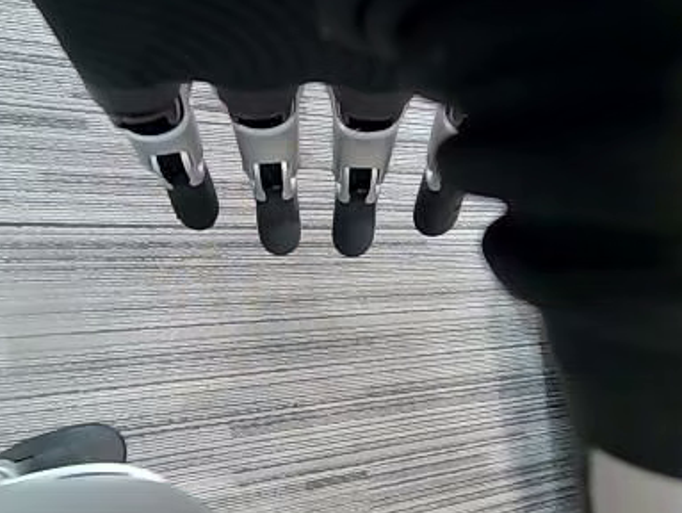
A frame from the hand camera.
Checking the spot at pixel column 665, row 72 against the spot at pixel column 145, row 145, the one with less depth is the spot at pixel column 665, row 72.
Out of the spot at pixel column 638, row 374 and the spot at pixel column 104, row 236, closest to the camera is the spot at pixel column 638, row 374.
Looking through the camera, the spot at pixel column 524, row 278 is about 7.0 cm away.
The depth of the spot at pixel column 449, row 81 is 6.4 cm.
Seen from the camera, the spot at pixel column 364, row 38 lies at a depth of 6.9 cm.
